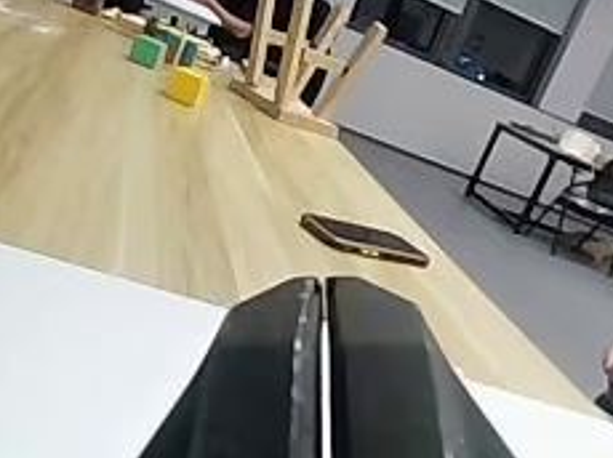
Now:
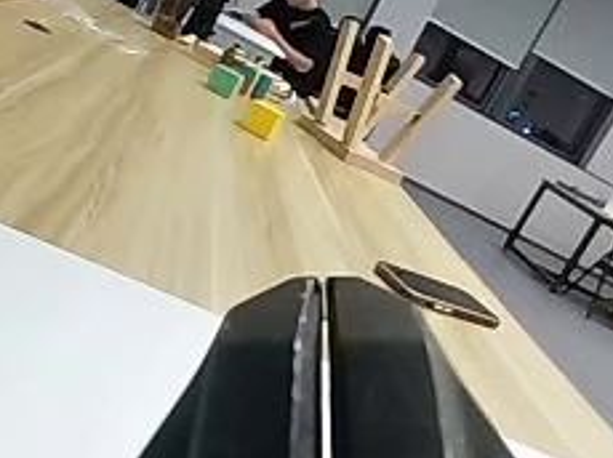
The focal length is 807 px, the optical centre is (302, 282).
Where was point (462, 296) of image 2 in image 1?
[392, 239]
